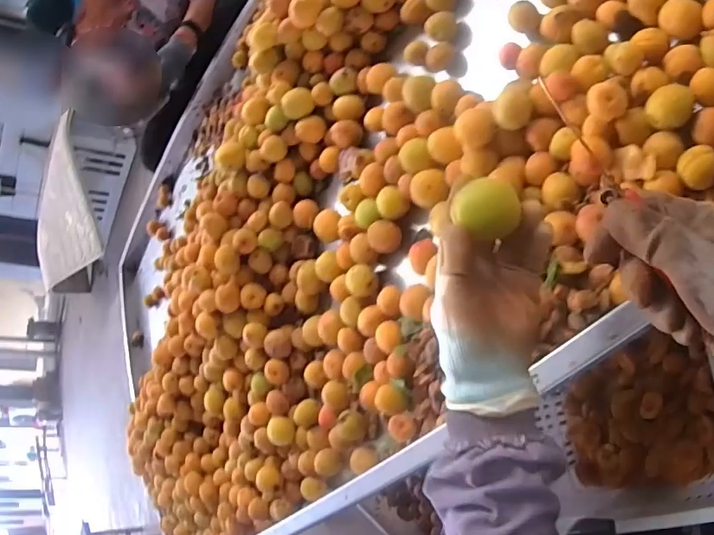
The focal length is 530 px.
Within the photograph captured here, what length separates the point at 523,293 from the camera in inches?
14.55

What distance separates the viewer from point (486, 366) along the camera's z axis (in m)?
0.338

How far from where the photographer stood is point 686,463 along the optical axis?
0.578m

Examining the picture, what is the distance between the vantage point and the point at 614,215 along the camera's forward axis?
0.248 m

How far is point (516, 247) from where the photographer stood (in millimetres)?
380

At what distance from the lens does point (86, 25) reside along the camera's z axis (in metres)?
1.155

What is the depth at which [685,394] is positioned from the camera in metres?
0.599
